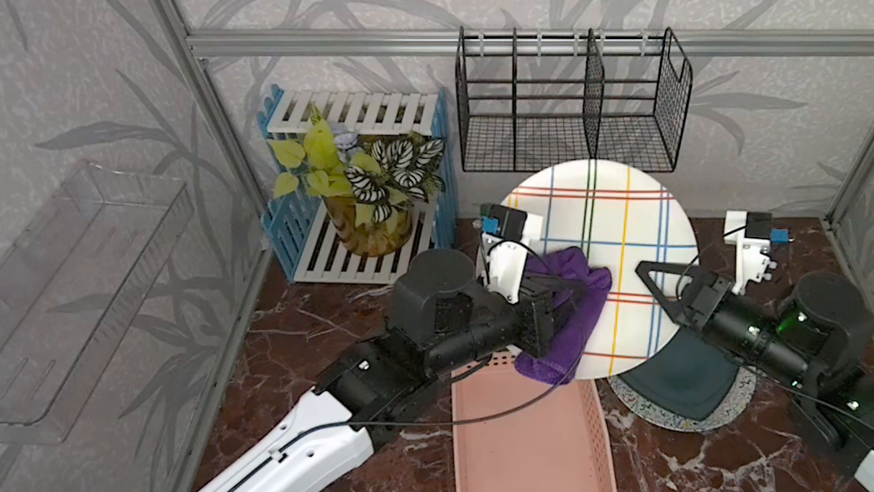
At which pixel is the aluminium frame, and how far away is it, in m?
(567, 41), 0.938 m
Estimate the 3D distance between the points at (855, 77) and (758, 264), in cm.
62.0
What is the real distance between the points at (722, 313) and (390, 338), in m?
0.325
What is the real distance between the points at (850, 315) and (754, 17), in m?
0.638
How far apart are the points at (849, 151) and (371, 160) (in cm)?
89.5
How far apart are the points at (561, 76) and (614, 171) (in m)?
0.409
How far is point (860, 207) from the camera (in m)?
1.205
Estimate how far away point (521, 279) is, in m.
0.585
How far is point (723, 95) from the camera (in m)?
1.065
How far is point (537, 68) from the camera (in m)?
1.024
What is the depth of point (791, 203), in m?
1.261
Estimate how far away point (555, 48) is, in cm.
96.0
